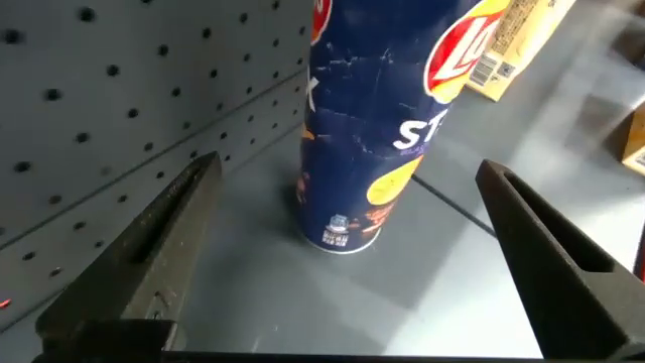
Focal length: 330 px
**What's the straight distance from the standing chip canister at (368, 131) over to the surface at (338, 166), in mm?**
26 millimeters

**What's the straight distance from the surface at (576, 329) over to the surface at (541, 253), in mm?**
20 millimeters

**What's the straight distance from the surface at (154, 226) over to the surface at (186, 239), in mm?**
11 millimeters

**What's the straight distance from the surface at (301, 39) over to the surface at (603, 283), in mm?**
209 millimeters

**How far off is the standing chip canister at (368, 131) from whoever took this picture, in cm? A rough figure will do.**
13 centimeters

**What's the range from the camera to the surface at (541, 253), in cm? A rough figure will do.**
9 centimeters

